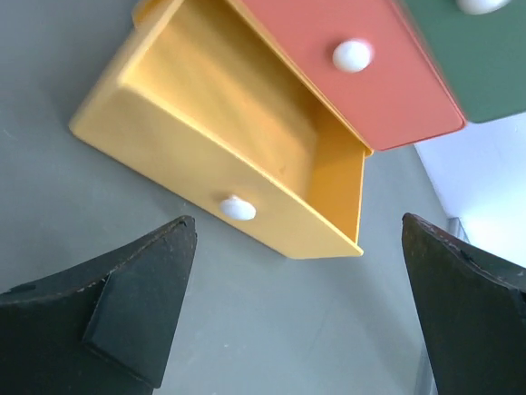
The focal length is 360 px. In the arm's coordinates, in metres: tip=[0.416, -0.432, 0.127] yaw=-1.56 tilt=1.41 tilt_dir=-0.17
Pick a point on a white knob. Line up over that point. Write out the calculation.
White knob: pixel (354, 54)
Spot straight below the gripper: (170, 260)
Error right in the picture ≈ 0.030 m
Error up in the picture ≈ 0.107 m
Picture right, in the arm's axes = (cos(yaw), sin(yaw)) = (cos(-1.56), sin(-1.56)) = (0.011, -1.000)
Picture up, in the arm's axes = (-sin(yaw), cos(yaw)) = (1.000, 0.011)
Move = error right * picture right + error up * picture up = 0.030 * (0.011, -1.000) + 0.107 * (1.000, 0.011) = (0.107, -0.029) m
Target = tip + move = (0.416, -0.432) + (0.107, -0.029) = (0.523, -0.461) m
Distance to move = sqrt(0.107^2 + (-0.029)^2) = 0.111 m
Lined up before moving (within 0.02 m)? 0.111 >= 0.02, so no
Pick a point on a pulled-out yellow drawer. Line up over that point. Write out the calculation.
Pulled-out yellow drawer: pixel (196, 104)
Spot straight below the gripper: (170, 260)
Error right in the picture ≈ -0.005 m, after correcting for the viewing angle (in raw pixels, the point is right of the landing spot)
Error up in the picture ≈ 0.109 m
Picture right, in the arm's axes = (cos(yaw), sin(yaw)) = (cos(-1.56), sin(-1.56)) = (0.011, -1.000)
Picture up, in the arm's axes = (-sin(yaw), cos(yaw)) = (1.000, 0.011)
Move = error right * picture right + error up * picture up = -0.005 * (0.011, -1.000) + 0.109 * (1.000, 0.011) = (0.109, 0.006) m
Target = tip + move = (0.416, -0.432) + (0.109, 0.006) = (0.525, -0.426) m
Distance to move = sqrt(0.109^2 + 0.006^2) = 0.109 m
Lined up before moving (within 0.02 m)? 0.109 >= 0.02, so no
